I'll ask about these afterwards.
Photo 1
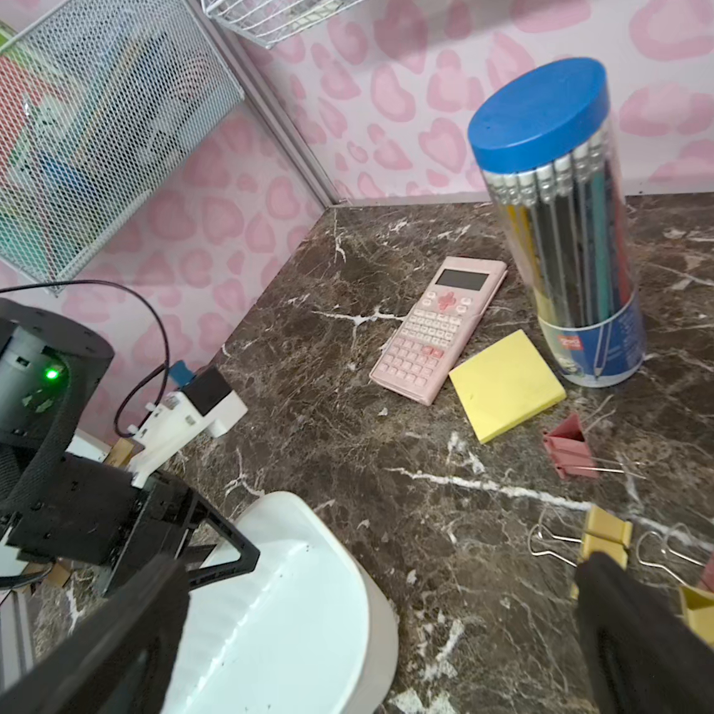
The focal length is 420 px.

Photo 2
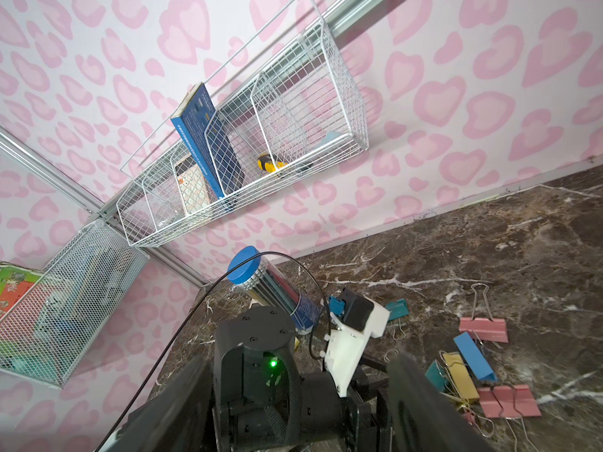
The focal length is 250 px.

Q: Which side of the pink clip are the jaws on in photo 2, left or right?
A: Left
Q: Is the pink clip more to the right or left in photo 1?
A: Right
